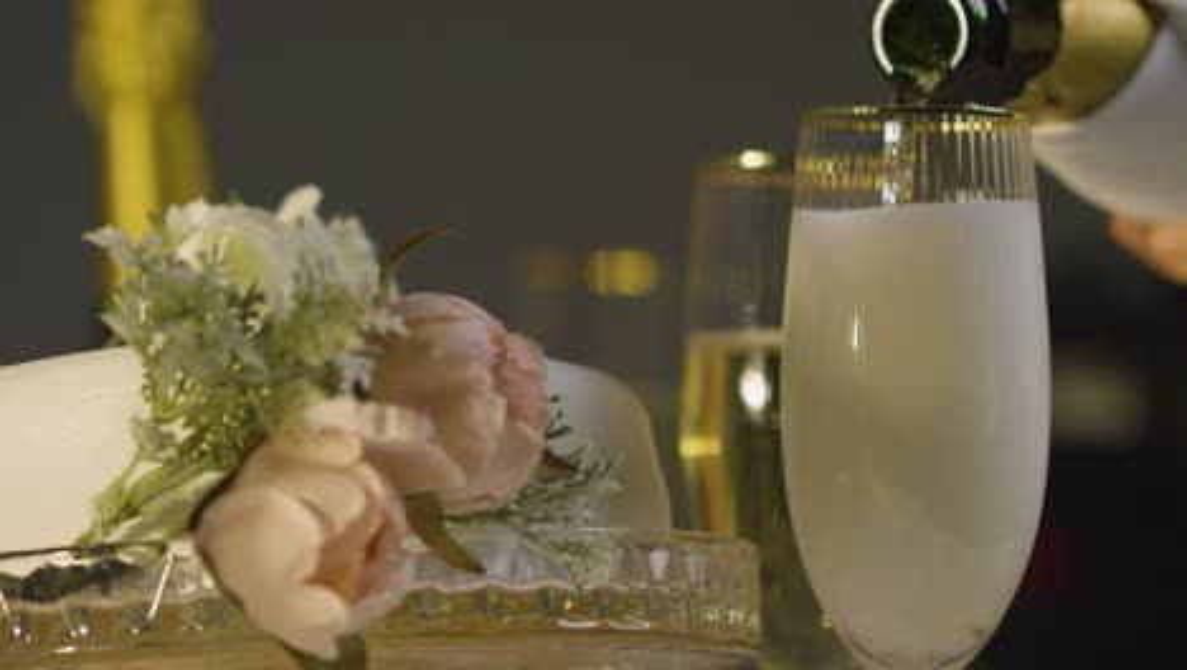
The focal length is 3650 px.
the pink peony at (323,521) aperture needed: 0.045 m
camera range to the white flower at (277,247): 0.872 m
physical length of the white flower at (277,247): 0.051 m
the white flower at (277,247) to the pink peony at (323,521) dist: 0.076 m
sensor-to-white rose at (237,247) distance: 0.876 m
